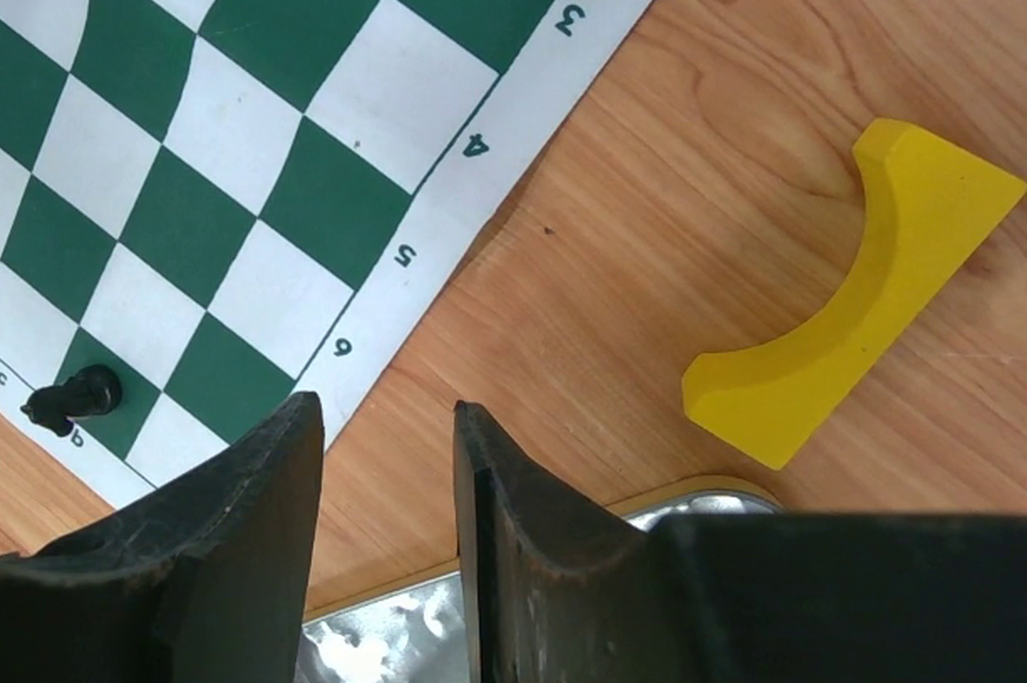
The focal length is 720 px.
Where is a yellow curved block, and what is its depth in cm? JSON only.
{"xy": [763, 392], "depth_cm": 16.0}
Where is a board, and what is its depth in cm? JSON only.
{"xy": [146, 149], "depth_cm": 21.6}
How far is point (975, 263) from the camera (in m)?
0.16
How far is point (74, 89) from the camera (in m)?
0.22
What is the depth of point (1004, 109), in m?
0.15
